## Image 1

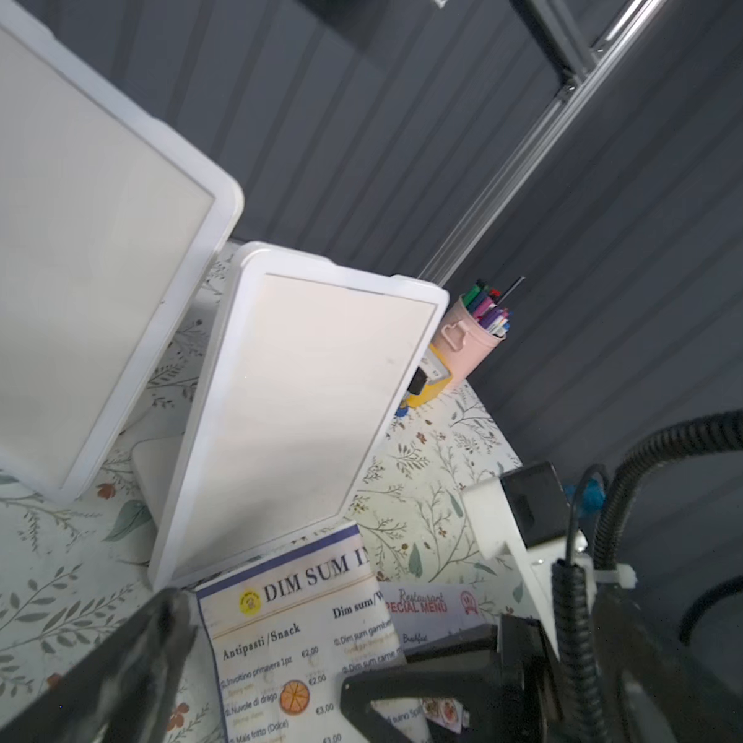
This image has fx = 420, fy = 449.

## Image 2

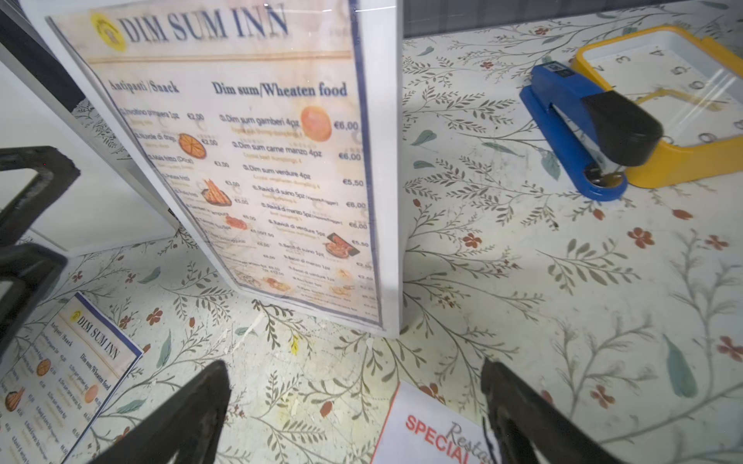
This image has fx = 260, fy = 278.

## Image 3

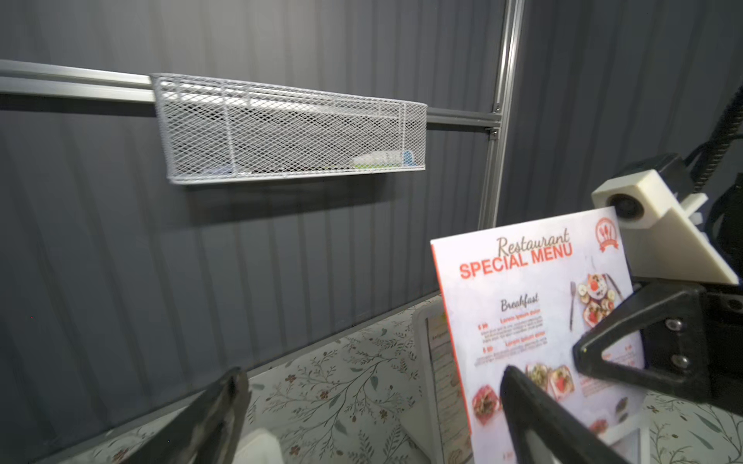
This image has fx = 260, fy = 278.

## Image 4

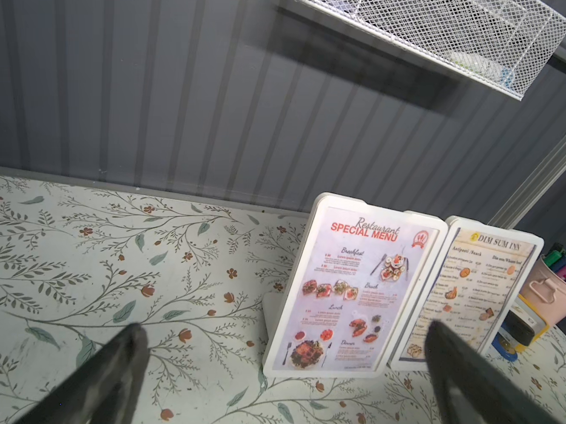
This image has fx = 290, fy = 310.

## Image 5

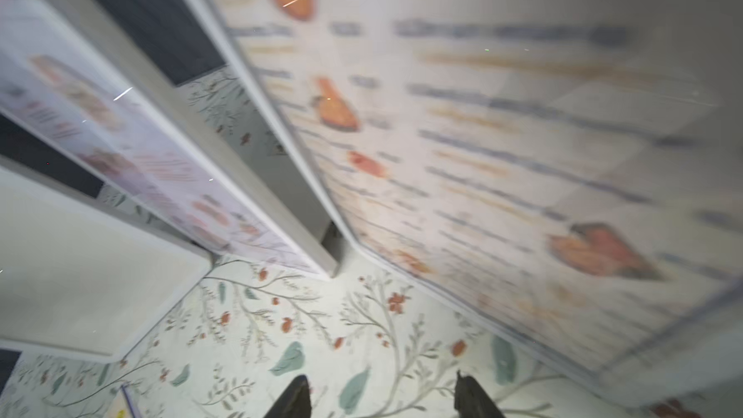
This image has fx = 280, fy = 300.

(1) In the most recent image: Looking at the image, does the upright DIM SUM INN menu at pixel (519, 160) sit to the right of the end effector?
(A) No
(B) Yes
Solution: (B)
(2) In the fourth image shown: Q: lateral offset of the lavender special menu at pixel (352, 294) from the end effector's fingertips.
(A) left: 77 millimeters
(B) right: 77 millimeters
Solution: (B)
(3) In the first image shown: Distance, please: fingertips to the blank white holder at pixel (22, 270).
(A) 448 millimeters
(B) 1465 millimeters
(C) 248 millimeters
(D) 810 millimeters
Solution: (C)
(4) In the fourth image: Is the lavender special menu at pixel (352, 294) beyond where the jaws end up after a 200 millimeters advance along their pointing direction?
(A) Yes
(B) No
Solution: (B)
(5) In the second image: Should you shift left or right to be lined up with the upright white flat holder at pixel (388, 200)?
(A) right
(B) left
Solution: (A)
